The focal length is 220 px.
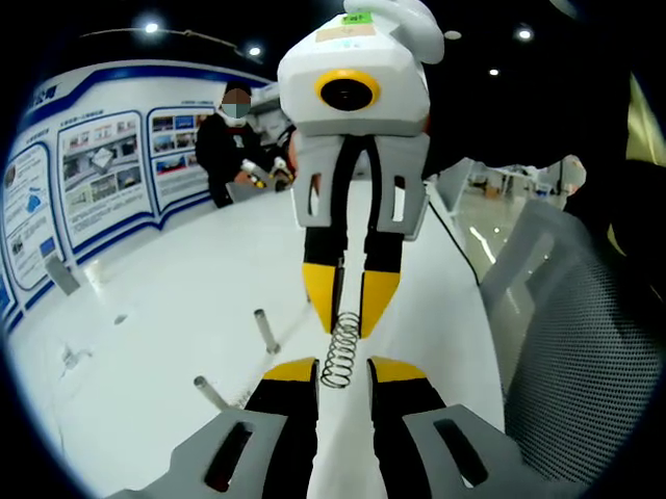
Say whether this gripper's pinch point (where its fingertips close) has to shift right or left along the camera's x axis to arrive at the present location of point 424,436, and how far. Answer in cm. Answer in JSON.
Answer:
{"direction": "right", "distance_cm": 2.0}

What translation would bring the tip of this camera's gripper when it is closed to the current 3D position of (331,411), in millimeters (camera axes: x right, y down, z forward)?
(-10, 78, 43)

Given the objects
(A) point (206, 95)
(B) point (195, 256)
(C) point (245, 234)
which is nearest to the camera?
(B) point (195, 256)

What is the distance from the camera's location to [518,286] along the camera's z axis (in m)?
0.226

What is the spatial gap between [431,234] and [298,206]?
1.480 feet

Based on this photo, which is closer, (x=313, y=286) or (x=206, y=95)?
(x=313, y=286)

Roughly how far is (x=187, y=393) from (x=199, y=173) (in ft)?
8.191

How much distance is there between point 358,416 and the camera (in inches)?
5.99

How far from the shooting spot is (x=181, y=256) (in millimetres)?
519

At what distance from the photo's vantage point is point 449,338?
219mm

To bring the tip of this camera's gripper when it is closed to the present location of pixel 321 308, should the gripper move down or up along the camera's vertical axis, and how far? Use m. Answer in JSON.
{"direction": "up", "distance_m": 0.026}

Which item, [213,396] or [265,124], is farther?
[265,124]

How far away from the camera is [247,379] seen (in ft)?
0.619

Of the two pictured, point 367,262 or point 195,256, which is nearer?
point 367,262

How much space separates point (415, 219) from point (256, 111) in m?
3.166

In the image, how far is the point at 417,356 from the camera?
0.205 m

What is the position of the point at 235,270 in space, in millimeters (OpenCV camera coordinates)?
(-211, 31, 415)

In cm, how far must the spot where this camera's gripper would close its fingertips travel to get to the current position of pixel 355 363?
10.6

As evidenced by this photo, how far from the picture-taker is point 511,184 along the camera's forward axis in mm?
3597

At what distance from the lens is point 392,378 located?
0.264ft

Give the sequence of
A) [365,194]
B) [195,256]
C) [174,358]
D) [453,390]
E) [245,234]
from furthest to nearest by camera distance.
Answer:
[365,194] > [245,234] > [195,256] > [174,358] > [453,390]

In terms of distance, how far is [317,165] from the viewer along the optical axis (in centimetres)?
12.5

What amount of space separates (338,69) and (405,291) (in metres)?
0.295

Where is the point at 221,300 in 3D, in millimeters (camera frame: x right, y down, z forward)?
(-194, 75, 321)

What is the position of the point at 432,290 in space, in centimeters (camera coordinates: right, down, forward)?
(13.9, 5.2, 30.6)

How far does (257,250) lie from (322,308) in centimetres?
42.1

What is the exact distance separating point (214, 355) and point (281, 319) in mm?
102
